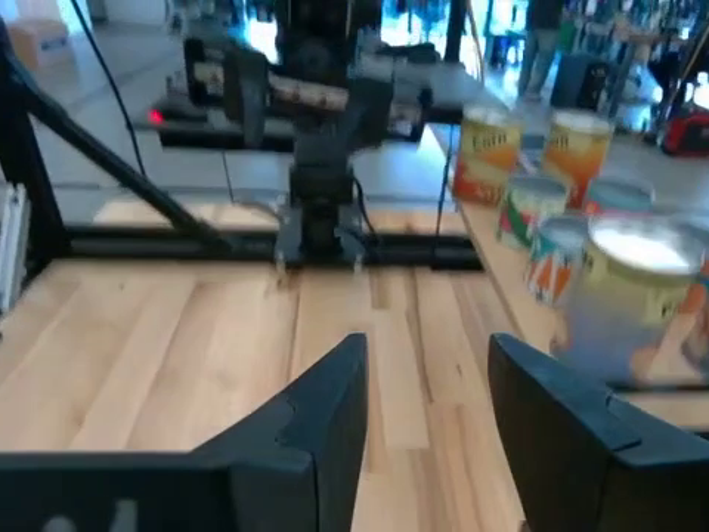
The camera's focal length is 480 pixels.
Which sits closer to the camera, the spot at (601, 500) or the spot at (104, 155), in this frame?
[A] the spot at (104, 155)
[B] the spot at (601, 500)
[B]
Who is nearer to the camera, the spot at (389, 401) or the spot at (542, 399)?
[A] the spot at (542, 399)
[B] the spot at (389, 401)
[A]
Please estimate how far the spot at (491, 176) lies from the spot at (420, 269).
[A] 345 millimeters
[B] 213 millimeters
[B]
Checking: how far is the spot at (491, 176) from my camera right now?
[A] 154 millimeters
[B] 282 millimeters
[C] 951 millimeters
[D] 518 millimeters
[D]
quick q: the spot at (420, 269) under 1000 millimeters from the cam?
[A] No
[B] Yes
[B]
Give the depth of the spot at (73, 200) relative to the camera.
[A] 455 millimeters
[B] 752 millimeters
[C] 1242 millimeters
[D] 2052 millimeters
[B]
